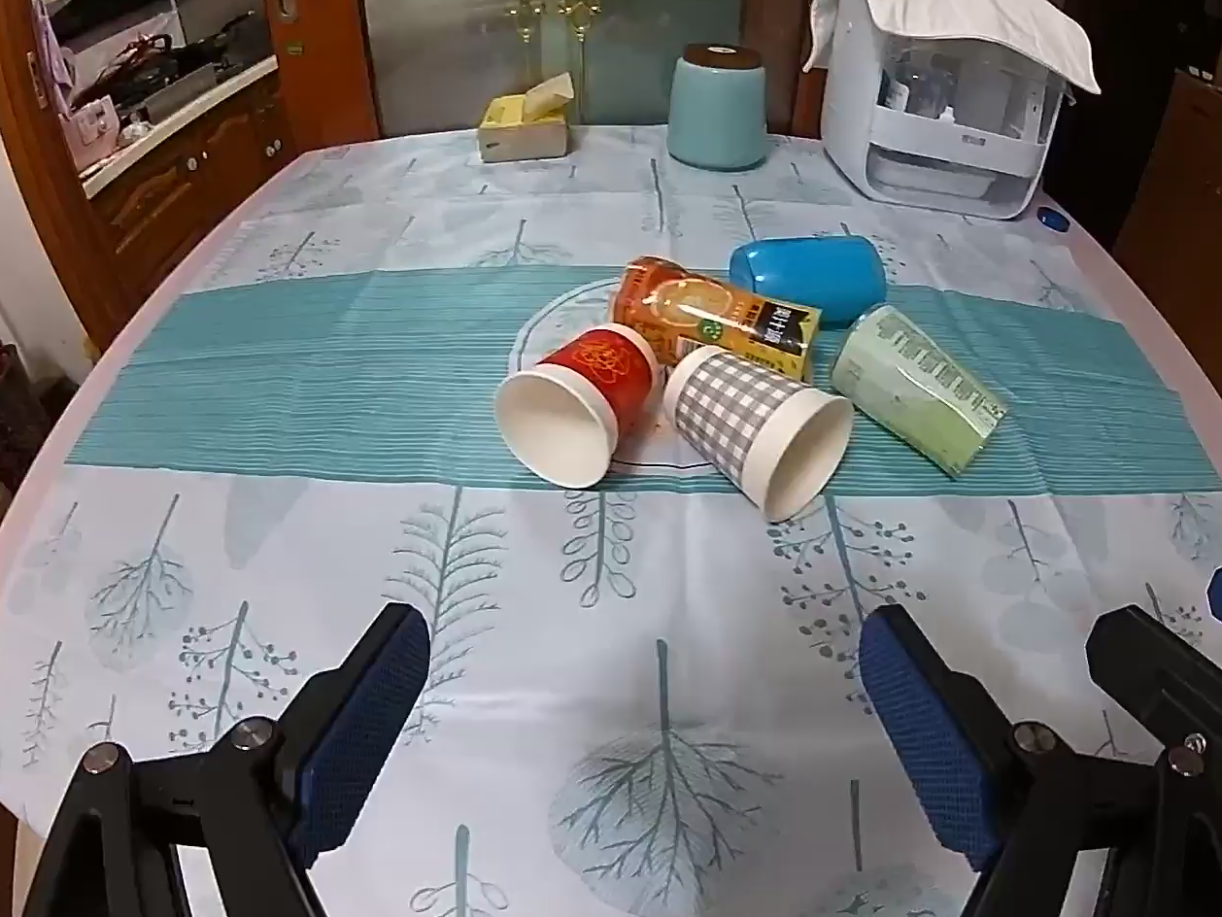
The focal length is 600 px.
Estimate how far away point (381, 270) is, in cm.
47.2
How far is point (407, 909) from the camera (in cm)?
17.9
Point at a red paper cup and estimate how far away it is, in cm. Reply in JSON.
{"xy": [562, 413], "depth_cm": 30.2}
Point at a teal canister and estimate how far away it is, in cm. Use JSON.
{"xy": [719, 84], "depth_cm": 53.3}
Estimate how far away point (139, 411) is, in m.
0.360
